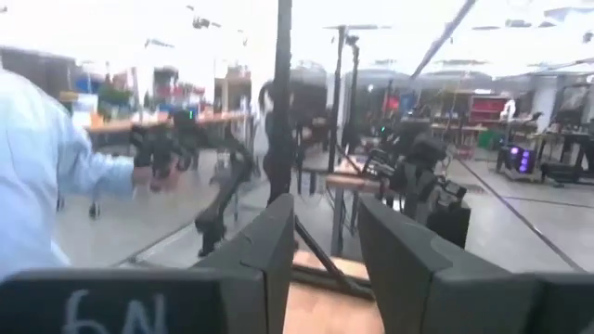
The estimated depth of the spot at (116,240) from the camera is 2.978 m.
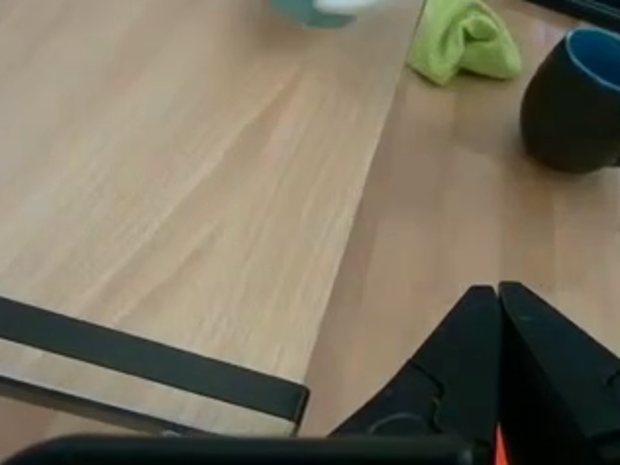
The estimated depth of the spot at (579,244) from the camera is 0.494 m.
